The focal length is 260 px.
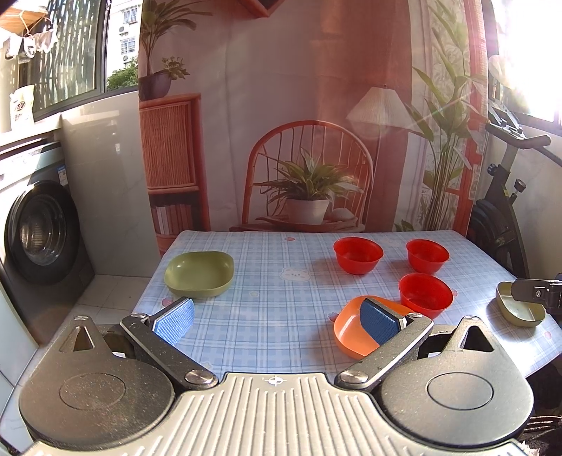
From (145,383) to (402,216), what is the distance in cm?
99.1

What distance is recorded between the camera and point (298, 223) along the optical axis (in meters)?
0.879

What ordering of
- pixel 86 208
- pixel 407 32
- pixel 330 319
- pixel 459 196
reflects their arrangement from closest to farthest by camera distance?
pixel 330 319
pixel 407 32
pixel 459 196
pixel 86 208

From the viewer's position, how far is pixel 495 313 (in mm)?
420

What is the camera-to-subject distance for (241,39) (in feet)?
1.970

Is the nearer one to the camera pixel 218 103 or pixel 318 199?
pixel 218 103

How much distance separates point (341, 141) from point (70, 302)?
4.948 ft

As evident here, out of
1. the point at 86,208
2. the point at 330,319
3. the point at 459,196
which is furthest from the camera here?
the point at 86,208

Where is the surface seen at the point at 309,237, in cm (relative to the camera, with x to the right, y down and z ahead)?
(9.5, 0.1, 75.3)

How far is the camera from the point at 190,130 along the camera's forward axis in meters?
0.716

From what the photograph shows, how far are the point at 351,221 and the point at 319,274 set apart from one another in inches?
15.02

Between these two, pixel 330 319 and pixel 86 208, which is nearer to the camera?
pixel 330 319

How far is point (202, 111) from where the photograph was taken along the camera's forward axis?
27.29 inches

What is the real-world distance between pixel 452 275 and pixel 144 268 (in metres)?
1.465

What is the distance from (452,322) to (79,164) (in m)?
1.638

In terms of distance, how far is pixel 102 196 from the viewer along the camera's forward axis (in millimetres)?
1163

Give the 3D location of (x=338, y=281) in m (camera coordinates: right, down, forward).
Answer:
(0.137, 0.098, 0.564)

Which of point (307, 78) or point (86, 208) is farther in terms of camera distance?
point (86, 208)

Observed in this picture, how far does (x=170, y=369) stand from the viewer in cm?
6.0

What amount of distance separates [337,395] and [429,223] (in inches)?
41.11

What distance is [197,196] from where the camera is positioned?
817 mm

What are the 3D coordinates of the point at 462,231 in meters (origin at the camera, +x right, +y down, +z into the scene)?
(0.797, -0.025, 0.918)

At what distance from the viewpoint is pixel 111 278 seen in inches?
53.79
